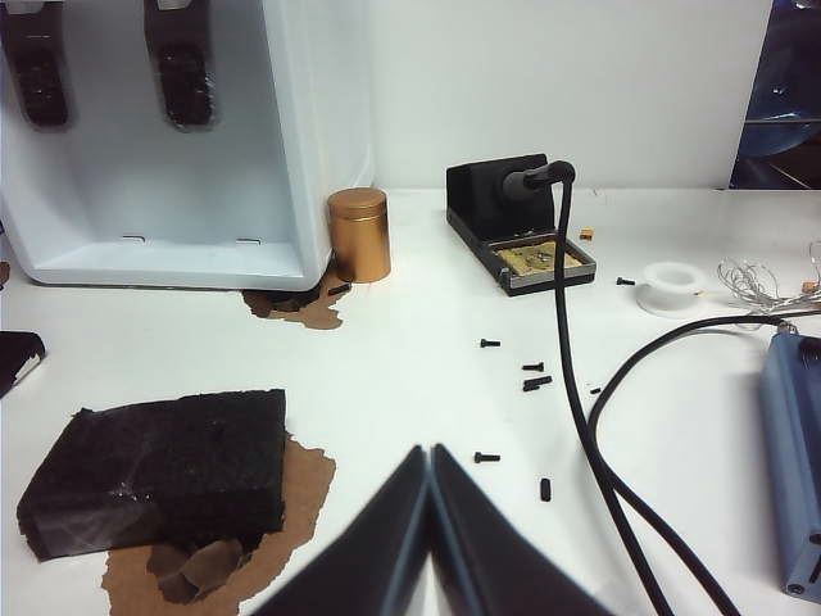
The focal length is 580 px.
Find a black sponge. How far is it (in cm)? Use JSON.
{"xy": [186, 469], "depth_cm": 26.1}
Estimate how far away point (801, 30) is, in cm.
100.1
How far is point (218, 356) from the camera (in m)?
0.39
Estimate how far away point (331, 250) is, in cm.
46.8
